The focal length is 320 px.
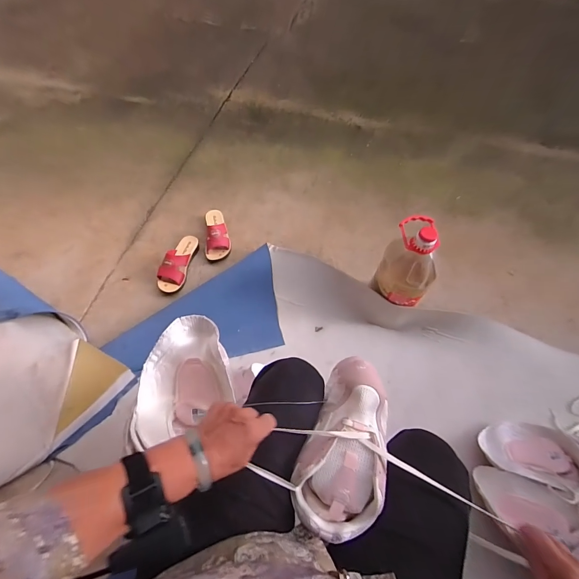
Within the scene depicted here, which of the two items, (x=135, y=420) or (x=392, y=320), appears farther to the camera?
(x=392, y=320)

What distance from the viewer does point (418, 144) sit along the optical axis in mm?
1569

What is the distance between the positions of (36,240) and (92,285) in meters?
0.299

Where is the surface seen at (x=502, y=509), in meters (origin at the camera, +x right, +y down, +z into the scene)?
(0.467, 0.480, 0.729)

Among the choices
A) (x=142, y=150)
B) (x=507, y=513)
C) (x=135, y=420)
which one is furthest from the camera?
(x=142, y=150)

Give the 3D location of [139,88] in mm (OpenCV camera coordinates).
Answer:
(-854, -1146, 1775)

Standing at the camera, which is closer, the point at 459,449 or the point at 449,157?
the point at 459,449

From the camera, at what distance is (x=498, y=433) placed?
2.710 feet

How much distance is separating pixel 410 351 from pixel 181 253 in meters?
0.821

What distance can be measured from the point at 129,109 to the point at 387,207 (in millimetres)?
1447

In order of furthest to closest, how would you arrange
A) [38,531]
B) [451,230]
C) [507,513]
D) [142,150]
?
[142,150] > [451,230] > [507,513] > [38,531]

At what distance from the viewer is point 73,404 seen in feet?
2.767

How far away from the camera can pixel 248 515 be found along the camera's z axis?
42.3 cm

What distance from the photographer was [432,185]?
150.5 centimetres

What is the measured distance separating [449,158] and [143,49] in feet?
6.998

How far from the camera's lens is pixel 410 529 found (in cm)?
44.0

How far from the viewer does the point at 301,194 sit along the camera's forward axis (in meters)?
1.340

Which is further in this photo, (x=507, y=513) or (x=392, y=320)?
(x=392, y=320)

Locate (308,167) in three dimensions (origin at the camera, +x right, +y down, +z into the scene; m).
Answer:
(0.085, -0.555, 1.426)

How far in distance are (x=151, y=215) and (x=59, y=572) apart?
3.840 feet

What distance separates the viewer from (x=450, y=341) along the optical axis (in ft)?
3.303

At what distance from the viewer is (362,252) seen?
3.995 ft

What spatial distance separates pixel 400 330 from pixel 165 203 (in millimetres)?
1014
